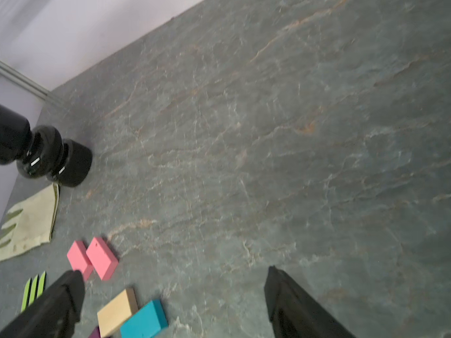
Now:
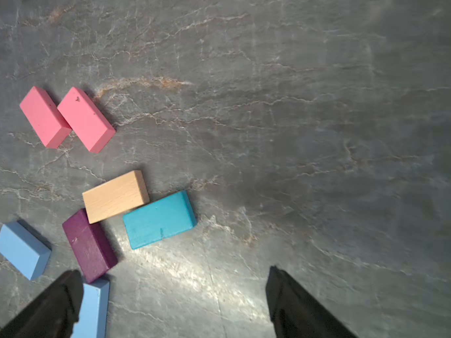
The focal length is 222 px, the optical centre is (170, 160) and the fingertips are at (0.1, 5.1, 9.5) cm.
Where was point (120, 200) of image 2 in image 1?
[118, 315]
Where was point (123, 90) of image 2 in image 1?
[122, 232]
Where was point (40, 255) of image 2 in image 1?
out of view
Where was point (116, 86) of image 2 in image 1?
[118, 230]
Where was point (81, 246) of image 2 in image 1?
out of view
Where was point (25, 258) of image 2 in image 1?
out of view
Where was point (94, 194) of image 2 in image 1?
[103, 313]
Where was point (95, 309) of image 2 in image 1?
out of view
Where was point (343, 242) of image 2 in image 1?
[261, 324]
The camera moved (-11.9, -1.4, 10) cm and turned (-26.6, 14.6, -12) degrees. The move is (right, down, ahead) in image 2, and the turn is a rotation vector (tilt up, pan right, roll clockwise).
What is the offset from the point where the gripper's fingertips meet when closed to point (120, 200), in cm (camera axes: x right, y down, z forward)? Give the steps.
Same point in image 1: (118, 315)
Lens distortion: small
With the camera's turn undone = (118, 315) rotated by (26.6, -14.6, 12) degrees = (48, 183)
Disparity in x = 48 - 120 = -72 px
Pixels from centre = 48 - 170 = -122 px
Depth = (focal length * move right - pixels from centre * move ahead) / disparity = (222 * (-11.9) - (-122) * 10) / (-72) = (-2641.8 - (-1220)) / (-72) = -1421.8 / (-72) = 19.7 cm
Right of the camera: about -4.5 cm
Down from the camera: about 3.3 cm
From the fingertips = (right, down, depth) - fingertips = (-4.5, 3.3, 19.7) - (0.1, 5.1, 9.5) = (-4.6, -1.8, 10.2) cm
Is that point where the fingertips would close? no
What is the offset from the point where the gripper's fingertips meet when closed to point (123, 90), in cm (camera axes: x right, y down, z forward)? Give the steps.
Same point in image 1: (122, 232)
Lens distortion: small
With the camera's turn undone = (122, 232) rotated by (26.6, -14.6, 12) degrees = (56, 110)
Disparity in x = 56 - 123 = -67 px
Pixels from centre = 56 - 170 = -114 px
Depth = (focal length * move right - pixels from centre * move ahead) / disparity = (222 * (-11.9) - (-114) * 10) / (-67) = (-2641.8 - (-1140)) / (-67) = -1501.8 / (-67) = 22.4 cm
Right of the camera: about -4.8 cm
Down from the camera: about -6.7 cm
From the fingertips = (right, down, depth) - fingertips = (-4.8, -6.7, 22.4) - (0.1, 5.1, 9.5) = (-4.9, -11.8, 12.9) cm
Is that point where the fingertips would close? no
